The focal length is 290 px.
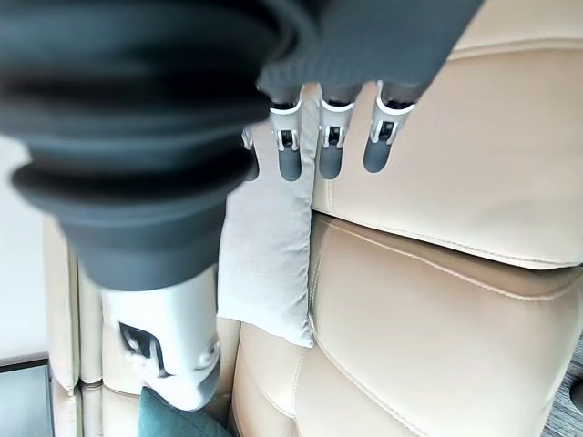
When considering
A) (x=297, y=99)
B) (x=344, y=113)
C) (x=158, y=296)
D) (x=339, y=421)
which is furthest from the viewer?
(x=339, y=421)

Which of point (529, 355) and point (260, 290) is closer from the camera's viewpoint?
point (529, 355)

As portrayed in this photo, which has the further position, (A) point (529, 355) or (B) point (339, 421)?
(B) point (339, 421)

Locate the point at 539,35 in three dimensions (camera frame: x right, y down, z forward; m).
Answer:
(0.239, -0.181, 0.256)

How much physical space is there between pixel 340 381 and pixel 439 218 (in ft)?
0.973

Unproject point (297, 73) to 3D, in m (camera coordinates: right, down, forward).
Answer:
(0.004, -0.038, 0.068)

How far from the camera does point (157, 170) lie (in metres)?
0.050

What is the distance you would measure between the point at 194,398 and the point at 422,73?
10.8 centimetres

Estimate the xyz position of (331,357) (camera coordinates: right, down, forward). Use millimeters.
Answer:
(87, 209, 478)

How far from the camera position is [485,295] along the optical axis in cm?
30.2

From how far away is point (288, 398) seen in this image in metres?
0.596

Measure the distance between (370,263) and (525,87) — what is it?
0.254 m

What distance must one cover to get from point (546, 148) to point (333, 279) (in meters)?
0.303

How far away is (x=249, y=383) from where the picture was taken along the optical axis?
76.6 cm

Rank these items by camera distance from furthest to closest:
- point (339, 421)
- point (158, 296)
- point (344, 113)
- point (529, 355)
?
1. point (339, 421)
2. point (529, 355)
3. point (344, 113)
4. point (158, 296)

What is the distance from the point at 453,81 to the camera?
0.315m

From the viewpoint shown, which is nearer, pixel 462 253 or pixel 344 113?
pixel 344 113

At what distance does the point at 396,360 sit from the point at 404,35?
0.393 meters

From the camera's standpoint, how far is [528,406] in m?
0.275

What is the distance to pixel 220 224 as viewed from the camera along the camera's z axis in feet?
0.223

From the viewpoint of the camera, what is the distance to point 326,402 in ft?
1.595

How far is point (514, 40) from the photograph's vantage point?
270mm

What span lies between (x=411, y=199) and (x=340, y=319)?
216 mm
